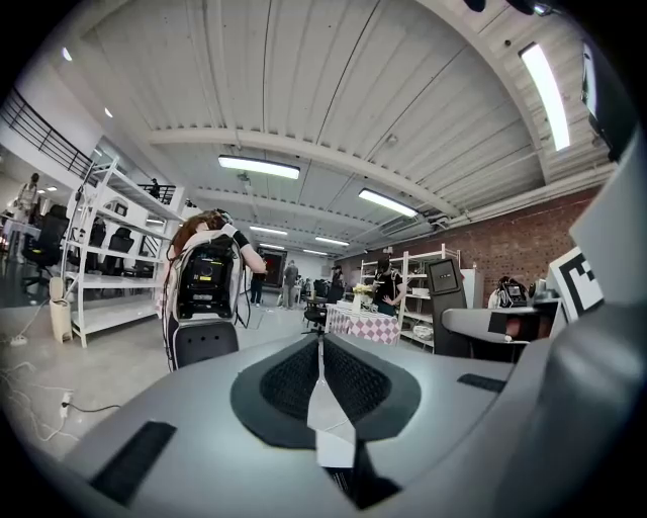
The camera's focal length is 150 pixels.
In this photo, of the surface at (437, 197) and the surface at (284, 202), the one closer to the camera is the surface at (437, 197).
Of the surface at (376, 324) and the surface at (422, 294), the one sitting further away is the surface at (422, 294).
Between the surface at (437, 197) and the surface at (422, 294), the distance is 1.96 meters.
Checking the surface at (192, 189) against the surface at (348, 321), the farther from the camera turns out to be the surface at (192, 189).
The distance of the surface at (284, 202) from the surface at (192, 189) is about 2.48 meters.
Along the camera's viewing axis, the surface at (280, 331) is 2.88 meters out.
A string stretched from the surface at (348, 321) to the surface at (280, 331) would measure 1.97 meters.
